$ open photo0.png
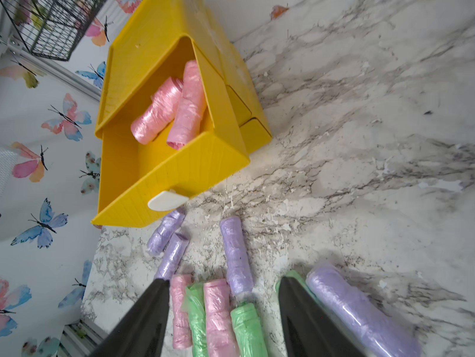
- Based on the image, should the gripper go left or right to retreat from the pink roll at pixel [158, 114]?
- Right
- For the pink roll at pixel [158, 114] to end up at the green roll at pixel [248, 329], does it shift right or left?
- Right
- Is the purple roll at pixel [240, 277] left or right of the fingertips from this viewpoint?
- Right
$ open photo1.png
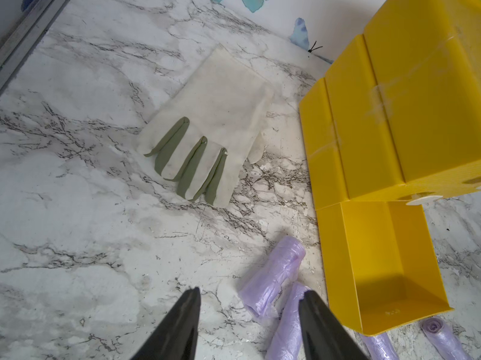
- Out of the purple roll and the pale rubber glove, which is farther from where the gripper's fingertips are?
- The pale rubber glove
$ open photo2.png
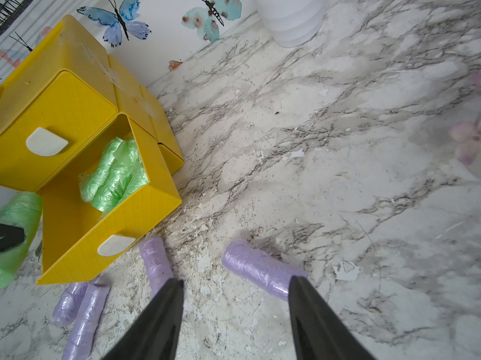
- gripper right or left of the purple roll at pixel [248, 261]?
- Left
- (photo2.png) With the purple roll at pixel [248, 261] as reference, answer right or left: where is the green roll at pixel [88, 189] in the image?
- Left
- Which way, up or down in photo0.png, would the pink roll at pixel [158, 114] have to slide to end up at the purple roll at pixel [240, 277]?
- Down
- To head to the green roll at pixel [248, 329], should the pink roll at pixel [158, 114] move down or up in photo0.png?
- Down
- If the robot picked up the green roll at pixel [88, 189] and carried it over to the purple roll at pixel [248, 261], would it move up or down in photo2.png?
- Down
